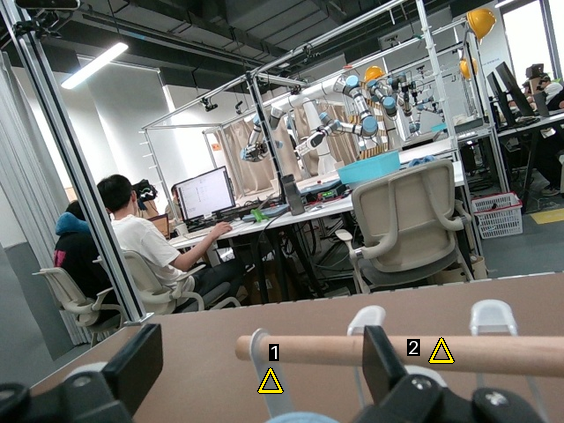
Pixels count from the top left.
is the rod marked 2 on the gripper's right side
Yes.

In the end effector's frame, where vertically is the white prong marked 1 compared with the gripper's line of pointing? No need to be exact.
Around 30 mm down, I think.

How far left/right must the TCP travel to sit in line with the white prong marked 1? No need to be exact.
Roughly 2 mm right.

